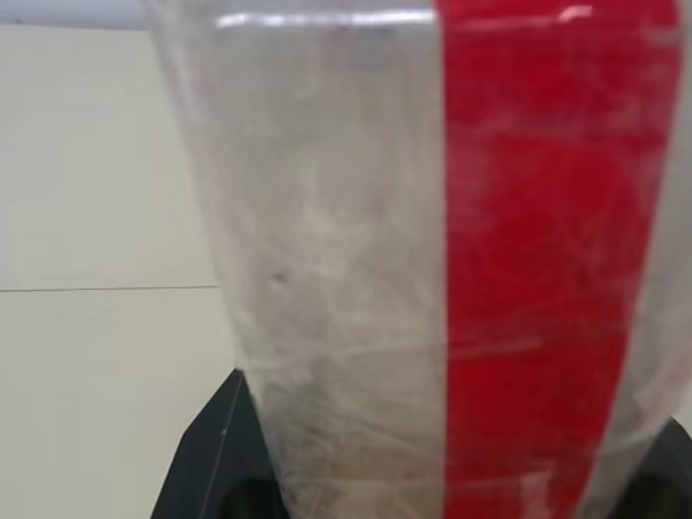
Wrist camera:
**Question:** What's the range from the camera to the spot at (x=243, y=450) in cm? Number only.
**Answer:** 6

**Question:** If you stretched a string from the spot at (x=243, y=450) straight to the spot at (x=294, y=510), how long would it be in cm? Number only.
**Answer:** 1

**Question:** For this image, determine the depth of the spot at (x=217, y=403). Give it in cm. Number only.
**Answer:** 7

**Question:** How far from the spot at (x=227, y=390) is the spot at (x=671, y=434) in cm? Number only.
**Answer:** 6

